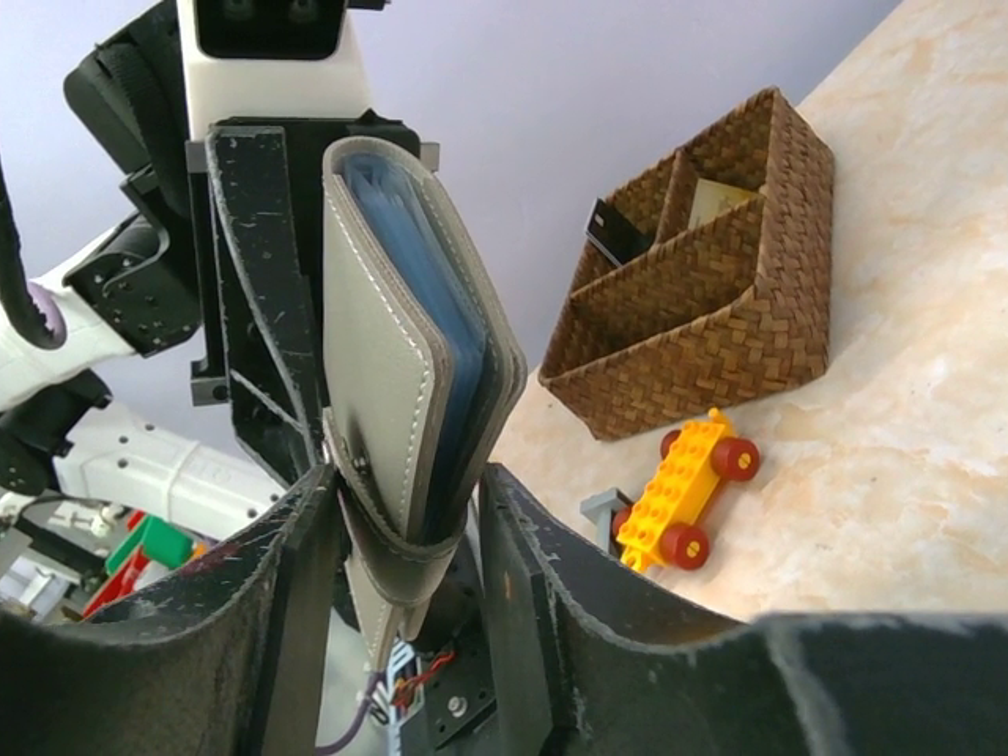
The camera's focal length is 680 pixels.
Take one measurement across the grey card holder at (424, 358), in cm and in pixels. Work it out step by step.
Physical size ~ 8.9 cm
Edges: (421, 164), (428, 599)
Size in pixels = sqrt((428 - 421)**2 + (599 - 164)**2) = 435 px
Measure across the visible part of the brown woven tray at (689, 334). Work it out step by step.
Physical size ~ 24.7 cm
Edges: (555, 394), (830, 205)
Size in pixels = sqrt((830 - 555)**2 + (394 - 205)**2) = 334 px
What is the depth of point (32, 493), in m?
0.489
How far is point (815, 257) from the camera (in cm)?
46.2
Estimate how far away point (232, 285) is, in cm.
21.0
